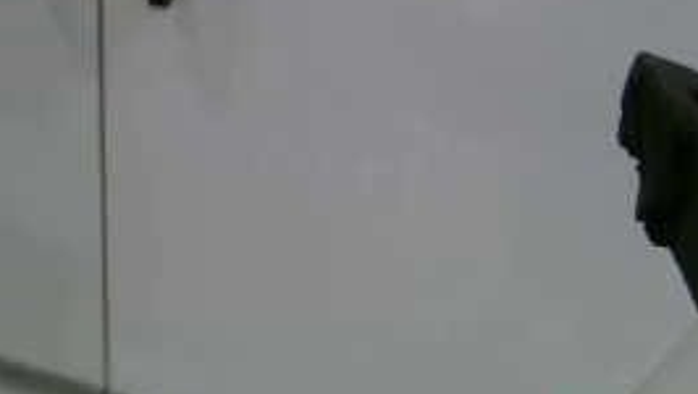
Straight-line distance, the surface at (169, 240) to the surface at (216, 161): 10 centimeters.
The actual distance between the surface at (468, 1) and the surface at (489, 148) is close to 10 centimeters.
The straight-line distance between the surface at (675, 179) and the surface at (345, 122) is 38 centimeters.
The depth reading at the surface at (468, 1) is 41 centimeters.
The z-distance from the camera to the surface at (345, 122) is 49 centimeters.
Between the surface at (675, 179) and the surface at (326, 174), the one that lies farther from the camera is the surface at (326, 174).
